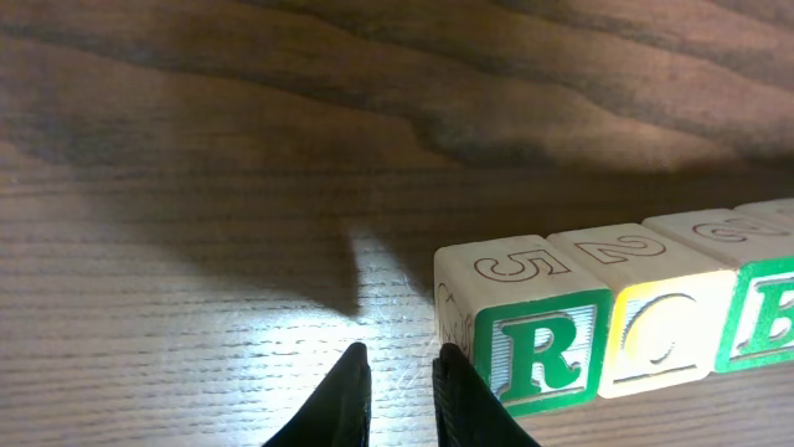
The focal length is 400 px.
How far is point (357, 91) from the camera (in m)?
0.089
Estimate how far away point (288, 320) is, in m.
0.105
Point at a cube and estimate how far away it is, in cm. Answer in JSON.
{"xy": [522, 303], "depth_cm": 8.0}
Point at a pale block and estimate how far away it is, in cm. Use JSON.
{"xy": [737, 237], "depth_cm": 9.9}
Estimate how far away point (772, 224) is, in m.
0.107
